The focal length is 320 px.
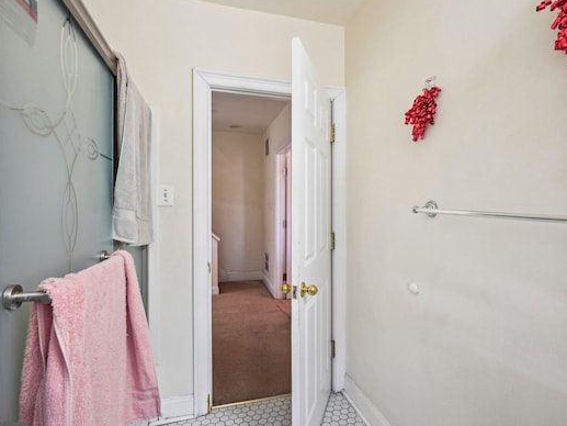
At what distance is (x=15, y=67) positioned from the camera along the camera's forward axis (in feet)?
2.38

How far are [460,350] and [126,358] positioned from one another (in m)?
1.17

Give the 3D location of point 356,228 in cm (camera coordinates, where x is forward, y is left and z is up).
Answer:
(189, -44, -9)

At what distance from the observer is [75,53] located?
102 cm

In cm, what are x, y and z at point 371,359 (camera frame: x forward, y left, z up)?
(173, -48, -80)

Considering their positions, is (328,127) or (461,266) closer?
(461,266)

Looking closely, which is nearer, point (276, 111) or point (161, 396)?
point (161, 396)

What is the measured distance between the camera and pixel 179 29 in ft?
5.97

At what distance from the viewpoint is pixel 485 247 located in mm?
1002

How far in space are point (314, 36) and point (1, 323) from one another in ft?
6.63

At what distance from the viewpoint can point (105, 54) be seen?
4.06 feet

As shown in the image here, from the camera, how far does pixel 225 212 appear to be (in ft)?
17.3

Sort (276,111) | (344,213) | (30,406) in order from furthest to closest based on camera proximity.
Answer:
(276,111) > (344,213) > (30,406)

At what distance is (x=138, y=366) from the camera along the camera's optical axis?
118cm

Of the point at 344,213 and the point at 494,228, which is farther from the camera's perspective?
the point at 344,213

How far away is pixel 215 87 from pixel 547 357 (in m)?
1.89

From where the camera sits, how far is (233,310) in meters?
3.80

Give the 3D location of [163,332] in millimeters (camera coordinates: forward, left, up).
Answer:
(1842, 664, -665)

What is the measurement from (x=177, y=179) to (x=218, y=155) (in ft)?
11.3

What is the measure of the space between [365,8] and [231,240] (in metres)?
4.10

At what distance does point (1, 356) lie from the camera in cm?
67

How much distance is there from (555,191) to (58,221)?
133 cm

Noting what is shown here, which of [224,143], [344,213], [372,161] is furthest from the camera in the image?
[224,143]
